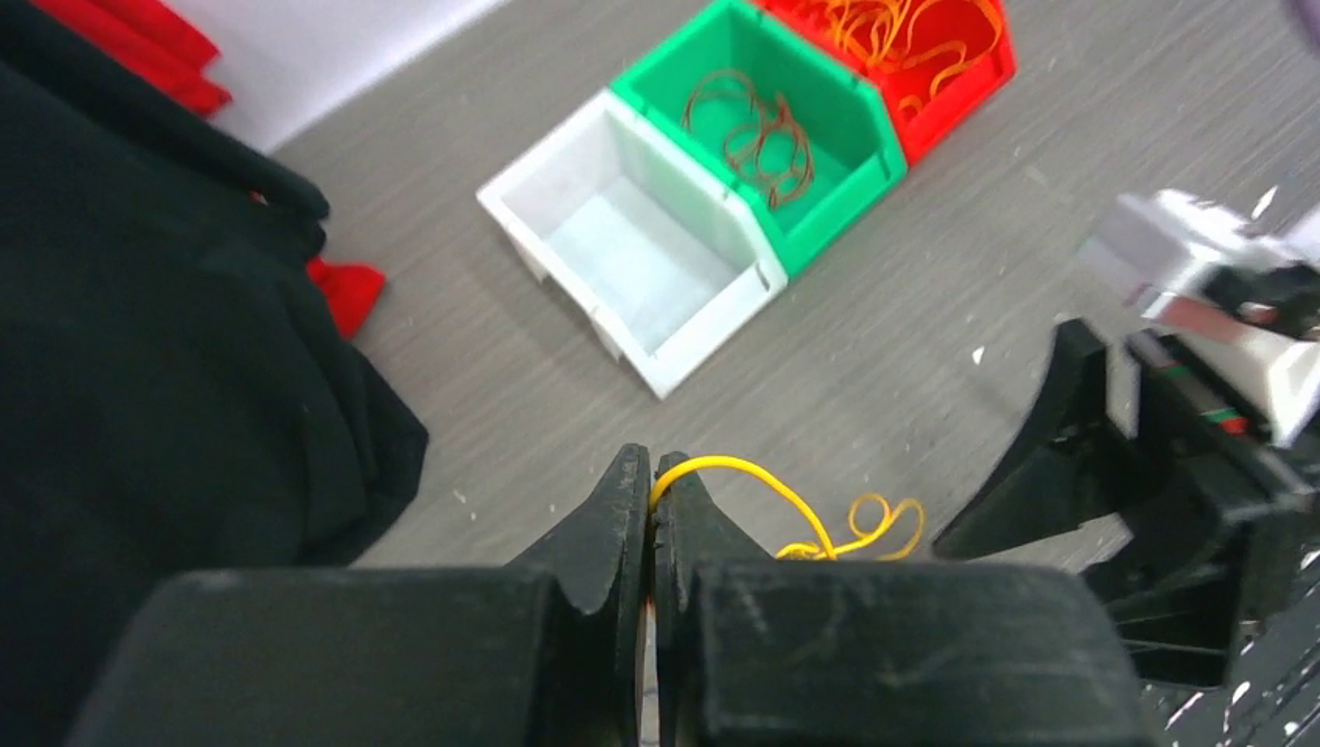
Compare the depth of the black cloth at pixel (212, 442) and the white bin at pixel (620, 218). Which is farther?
The white bin, it's more distant.
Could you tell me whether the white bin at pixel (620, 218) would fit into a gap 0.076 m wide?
no
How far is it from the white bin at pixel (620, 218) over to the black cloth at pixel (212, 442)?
I get 31.1 cm.
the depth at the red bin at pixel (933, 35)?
Looks like 50.6 cm.
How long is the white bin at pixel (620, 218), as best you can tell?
Approximately 18.7 cm.
